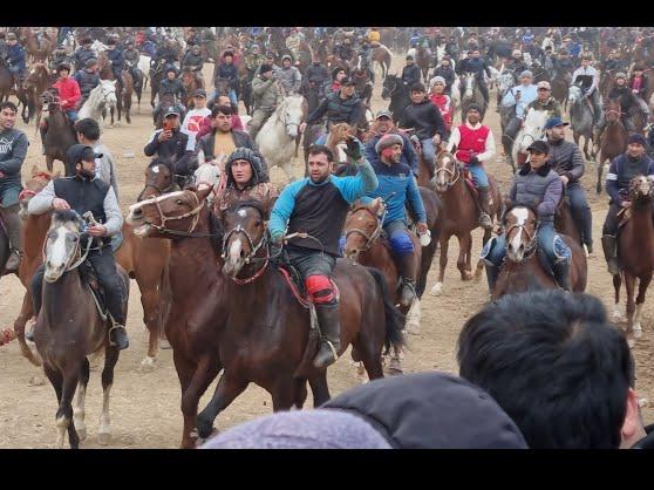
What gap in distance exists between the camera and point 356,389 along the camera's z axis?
5.66 ft

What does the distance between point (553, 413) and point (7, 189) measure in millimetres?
10310

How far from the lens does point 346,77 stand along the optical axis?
18505 millimetres

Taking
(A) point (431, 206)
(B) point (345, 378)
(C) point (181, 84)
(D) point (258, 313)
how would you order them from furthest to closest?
(C) point (181, 84), (A) point (431, 206), (B) point (345, 378), (D) point (258, 313)

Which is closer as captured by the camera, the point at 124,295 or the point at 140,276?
the point at 124,295

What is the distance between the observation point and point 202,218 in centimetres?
809

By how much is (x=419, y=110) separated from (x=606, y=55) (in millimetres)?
31055

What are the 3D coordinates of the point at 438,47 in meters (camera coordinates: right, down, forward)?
(4.31, -7.60, 41.43)

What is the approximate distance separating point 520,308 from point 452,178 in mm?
11738

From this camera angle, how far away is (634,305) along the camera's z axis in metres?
12.1

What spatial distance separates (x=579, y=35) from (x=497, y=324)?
49902mm

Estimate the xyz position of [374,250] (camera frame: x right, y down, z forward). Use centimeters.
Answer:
(45, 5, 1017)

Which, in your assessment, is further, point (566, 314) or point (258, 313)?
point (258, 313)

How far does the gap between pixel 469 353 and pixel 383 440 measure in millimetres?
610

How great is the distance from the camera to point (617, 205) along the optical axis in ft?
40.2

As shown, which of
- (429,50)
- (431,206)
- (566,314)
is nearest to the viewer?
(566,314)

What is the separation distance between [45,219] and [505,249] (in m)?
4.16

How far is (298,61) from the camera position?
3782cm

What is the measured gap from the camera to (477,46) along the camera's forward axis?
42.1 meters

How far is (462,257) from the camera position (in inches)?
567

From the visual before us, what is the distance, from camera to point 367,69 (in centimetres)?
3218

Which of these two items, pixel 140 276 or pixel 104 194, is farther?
pixel 140 276

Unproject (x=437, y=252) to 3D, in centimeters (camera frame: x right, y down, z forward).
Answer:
(169, 12, 1644)
